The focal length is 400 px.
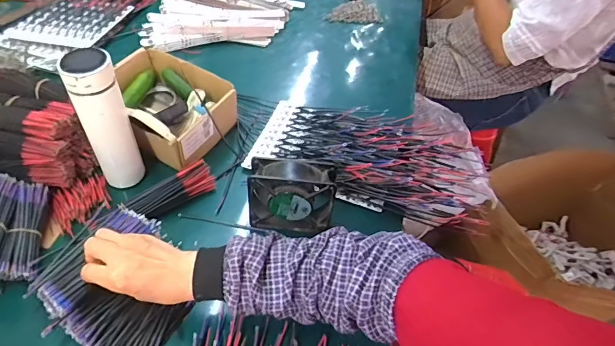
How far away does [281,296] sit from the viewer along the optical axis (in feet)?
1.359

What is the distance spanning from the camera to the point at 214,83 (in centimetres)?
70.1

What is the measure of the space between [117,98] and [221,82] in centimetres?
20.1

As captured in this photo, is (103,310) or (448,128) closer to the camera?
(103,310)

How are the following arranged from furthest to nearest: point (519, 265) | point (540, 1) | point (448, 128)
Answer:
point (448, 128) → point (519, 265) → point (540, 1)

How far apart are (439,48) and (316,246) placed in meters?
0.894

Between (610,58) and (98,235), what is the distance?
240.7cm

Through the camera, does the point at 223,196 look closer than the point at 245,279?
No

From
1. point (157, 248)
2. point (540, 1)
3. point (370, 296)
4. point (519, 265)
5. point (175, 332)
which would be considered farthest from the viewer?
point (519, 265)

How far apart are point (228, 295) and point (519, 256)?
82.8 cm

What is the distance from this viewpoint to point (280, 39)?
0.991m

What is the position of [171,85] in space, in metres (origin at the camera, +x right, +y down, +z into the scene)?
(-0.258, -0.164, 0.743)

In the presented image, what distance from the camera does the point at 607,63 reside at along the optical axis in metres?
2.034

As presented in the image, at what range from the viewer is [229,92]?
27.15 inches

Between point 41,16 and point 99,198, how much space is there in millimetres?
553

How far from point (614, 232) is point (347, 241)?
3.950 ft

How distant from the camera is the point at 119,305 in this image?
469 millimetres

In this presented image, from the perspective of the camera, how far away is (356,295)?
386 mm

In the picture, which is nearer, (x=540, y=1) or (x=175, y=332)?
(x=175, y=332)

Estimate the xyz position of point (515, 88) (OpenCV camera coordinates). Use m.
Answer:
(0.513, -0.211, 1.062)

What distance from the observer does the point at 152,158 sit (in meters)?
0.670

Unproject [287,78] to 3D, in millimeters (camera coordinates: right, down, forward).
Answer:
(-50, -223, 952)

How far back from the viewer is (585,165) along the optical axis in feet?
3.862
